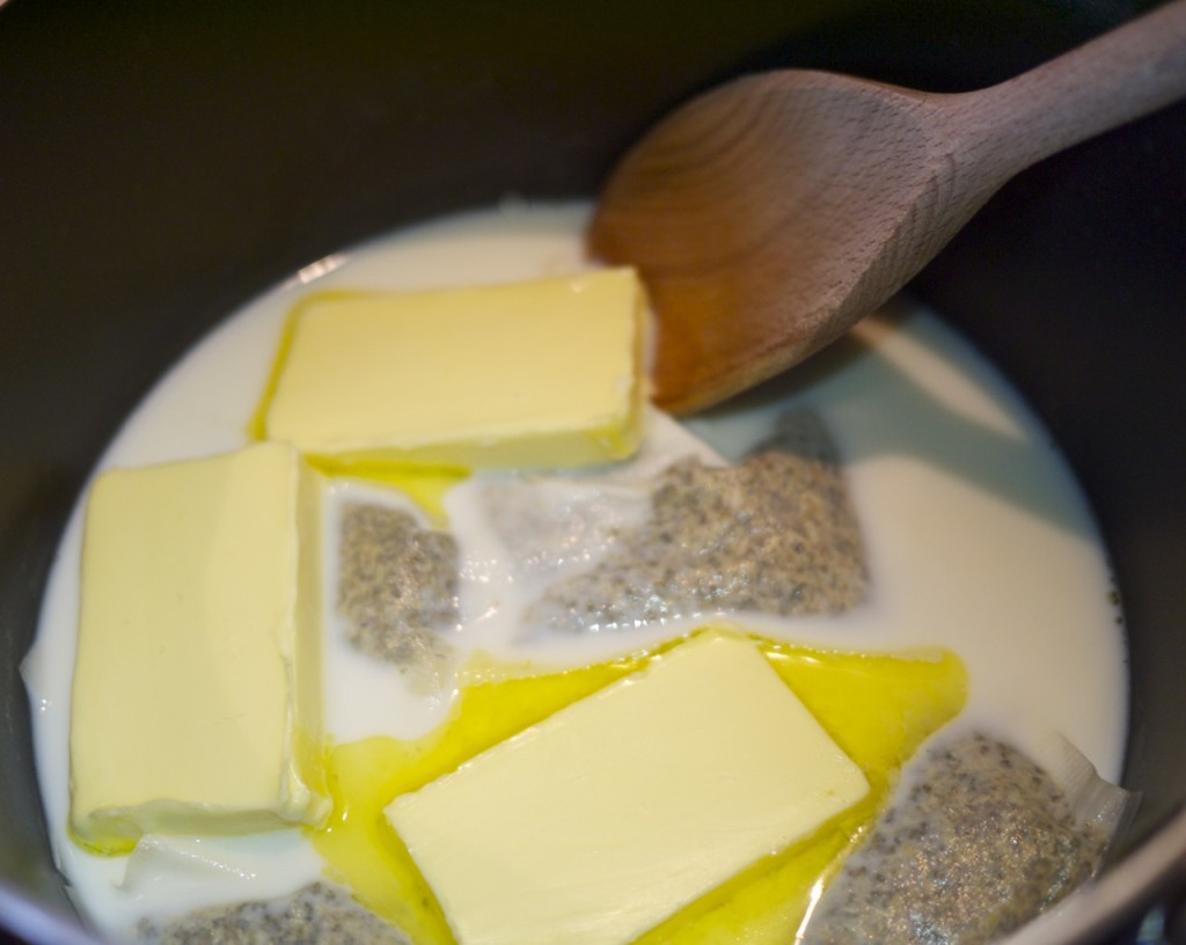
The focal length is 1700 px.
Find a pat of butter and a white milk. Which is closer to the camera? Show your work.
Pat of butter: at (198, 650), depth: about 28.0 cm
White milk: at (903, 470), depth: about 31.3 cm
Comparison: 28.0 < 31.3
Answer: pat of butter
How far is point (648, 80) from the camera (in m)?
0.33
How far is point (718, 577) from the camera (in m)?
0.29
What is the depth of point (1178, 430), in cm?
28.7
